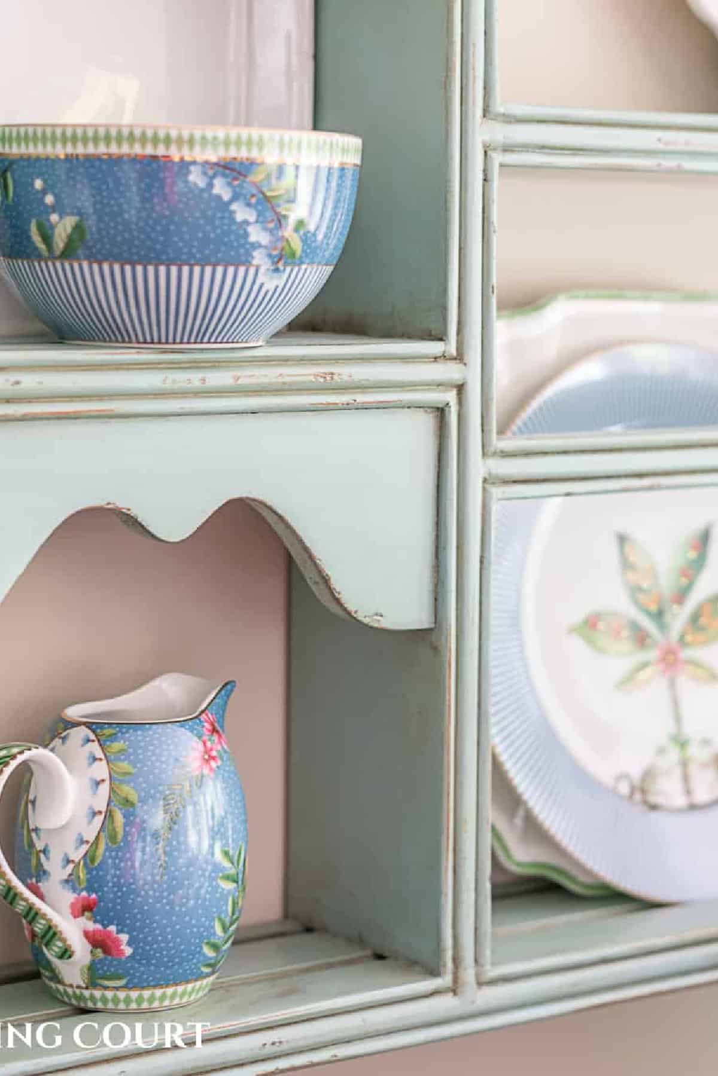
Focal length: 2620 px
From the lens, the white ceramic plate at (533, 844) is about 1.26 meters away.
